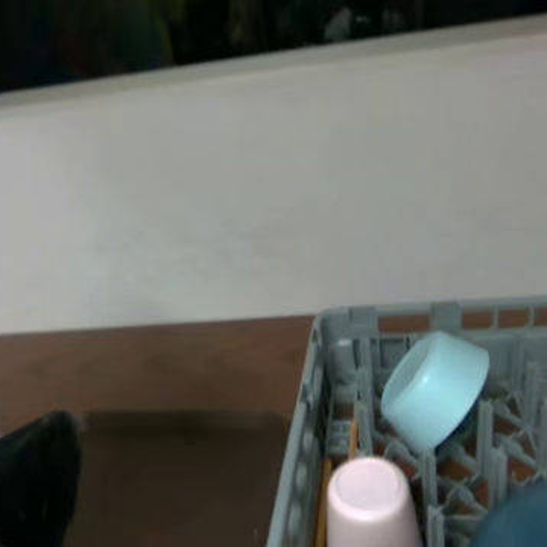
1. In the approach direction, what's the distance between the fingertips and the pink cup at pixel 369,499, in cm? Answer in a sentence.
Only counting the approach direction, the pink cup at pixel 369,499 is forward of the fingertip plane by 16.8 cm.
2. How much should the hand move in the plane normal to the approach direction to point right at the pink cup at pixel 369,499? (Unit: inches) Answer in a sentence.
To center the pink cup at pixel 369,499 on the tool axis, the gripper moves 1.5 in to the right and 8.2 in down.
